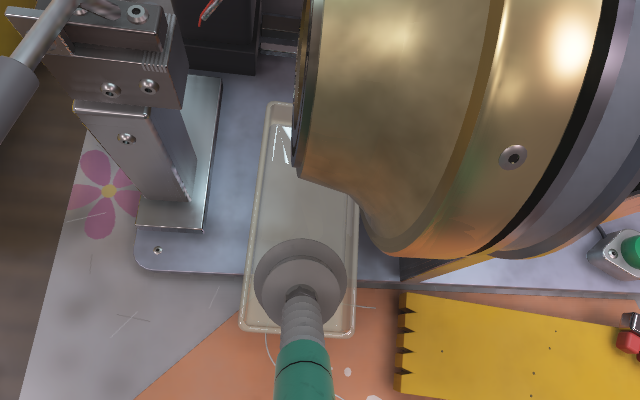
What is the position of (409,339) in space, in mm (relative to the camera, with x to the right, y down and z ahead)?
(47, 73, 202)

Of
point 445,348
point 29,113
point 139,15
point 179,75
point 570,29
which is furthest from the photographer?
point 29,113

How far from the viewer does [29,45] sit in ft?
0.252

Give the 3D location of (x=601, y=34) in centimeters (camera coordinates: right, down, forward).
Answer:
(4.9, -2.9, 6.7)

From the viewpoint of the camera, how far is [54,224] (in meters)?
0.209

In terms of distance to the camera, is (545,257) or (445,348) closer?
(445,348)

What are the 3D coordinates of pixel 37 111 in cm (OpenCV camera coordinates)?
(-16.6, -5.2, 22.8)

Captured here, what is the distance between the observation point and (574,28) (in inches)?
2.49

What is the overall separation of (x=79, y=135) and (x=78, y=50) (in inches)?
5.71

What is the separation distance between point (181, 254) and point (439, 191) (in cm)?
16.3

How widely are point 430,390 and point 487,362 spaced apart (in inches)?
1.39

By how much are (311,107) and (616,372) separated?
0.774 feet

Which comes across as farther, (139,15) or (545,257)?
(545,257)

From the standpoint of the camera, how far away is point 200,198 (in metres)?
0.207

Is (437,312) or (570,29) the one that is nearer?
(570,29)

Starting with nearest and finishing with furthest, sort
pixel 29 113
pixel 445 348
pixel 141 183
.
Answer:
pixel 141 183, pixel 445 348, pixel 29 113

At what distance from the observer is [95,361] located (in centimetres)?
19.1

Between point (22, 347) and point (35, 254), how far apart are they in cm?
4.6

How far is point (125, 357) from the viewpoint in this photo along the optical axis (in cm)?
19.4

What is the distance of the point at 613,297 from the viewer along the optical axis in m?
0.244

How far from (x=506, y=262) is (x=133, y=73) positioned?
21.8cm

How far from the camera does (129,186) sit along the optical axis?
0.727 ft

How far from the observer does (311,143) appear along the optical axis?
92 millimetres
